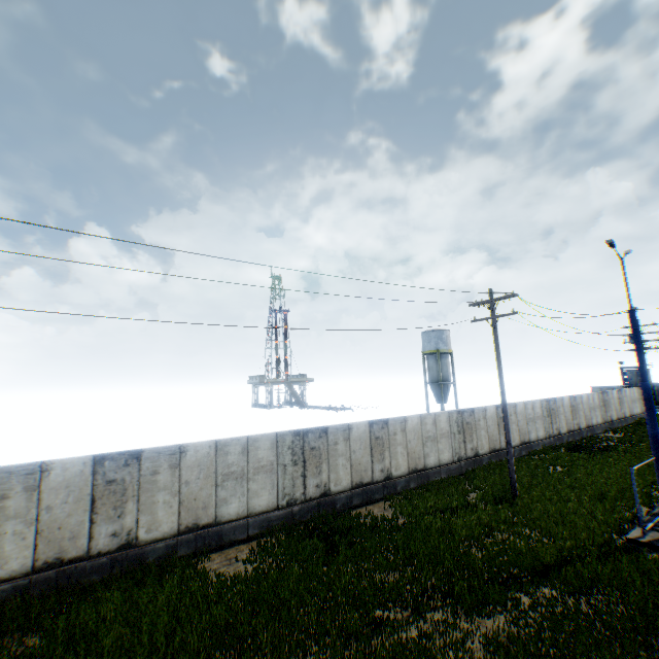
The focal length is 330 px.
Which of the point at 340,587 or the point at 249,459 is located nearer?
the point at 340,587

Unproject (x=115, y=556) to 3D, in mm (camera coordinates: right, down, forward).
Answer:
(-6560, 6971, 10117)

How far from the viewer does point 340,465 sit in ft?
49.1

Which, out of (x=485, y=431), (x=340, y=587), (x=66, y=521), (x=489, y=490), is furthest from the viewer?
(x=485, y=431)

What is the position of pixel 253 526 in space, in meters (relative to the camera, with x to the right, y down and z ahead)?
(-2.86, 7.46, 12.46)

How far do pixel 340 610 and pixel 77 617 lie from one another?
6.47 metres

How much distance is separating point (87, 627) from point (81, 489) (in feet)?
11.6

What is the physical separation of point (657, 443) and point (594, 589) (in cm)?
598

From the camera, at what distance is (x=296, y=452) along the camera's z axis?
13891mm

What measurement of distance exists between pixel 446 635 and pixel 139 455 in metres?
9.88

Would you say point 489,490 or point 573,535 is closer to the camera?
point 573,535

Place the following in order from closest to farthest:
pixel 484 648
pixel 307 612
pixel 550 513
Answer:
pixel 484 648 → pixel 307 612 → pixel 550 513

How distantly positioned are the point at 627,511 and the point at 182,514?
17335 millimetres

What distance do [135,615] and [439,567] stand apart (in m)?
7.99

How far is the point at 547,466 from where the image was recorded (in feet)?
64.3

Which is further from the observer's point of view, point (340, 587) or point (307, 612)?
point (340, 587)

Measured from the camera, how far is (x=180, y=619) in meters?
7.86

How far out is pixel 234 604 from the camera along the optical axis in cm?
835

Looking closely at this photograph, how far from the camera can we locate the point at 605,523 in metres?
12.3

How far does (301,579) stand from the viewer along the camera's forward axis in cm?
918

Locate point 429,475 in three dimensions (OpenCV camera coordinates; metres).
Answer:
(5.44, 7.89, 17.84)

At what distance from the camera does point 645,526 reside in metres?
11.8

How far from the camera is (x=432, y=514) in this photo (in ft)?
42.4
